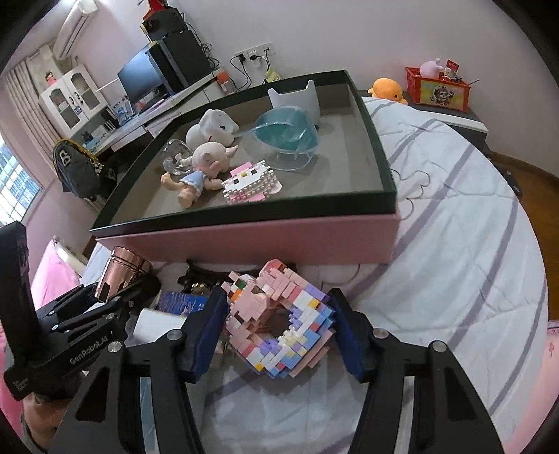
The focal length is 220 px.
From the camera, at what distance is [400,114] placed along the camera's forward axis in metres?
0.199

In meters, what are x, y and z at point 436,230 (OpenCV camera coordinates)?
(0.110, -0.006, 0.117)

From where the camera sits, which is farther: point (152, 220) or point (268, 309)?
point (152, 220)

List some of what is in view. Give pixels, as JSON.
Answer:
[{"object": "pastel block ring", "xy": [280, 328]}]

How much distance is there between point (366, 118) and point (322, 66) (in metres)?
1.211

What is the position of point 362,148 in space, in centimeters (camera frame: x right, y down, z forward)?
(8.3, -8.7, 18.1)

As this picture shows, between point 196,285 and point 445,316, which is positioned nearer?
point 445,316

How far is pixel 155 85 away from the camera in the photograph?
3.488 feet

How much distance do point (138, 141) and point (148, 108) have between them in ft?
1.466

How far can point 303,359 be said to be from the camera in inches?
3.58

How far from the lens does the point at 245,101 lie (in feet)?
0.850

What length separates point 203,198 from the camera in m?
0.212

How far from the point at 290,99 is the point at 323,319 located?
0.215 metres

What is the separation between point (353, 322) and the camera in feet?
0.268

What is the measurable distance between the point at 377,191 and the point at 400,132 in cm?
16.5

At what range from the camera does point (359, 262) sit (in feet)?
0.407

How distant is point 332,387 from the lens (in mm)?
92

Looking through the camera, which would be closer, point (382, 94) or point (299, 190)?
point (299, 190)
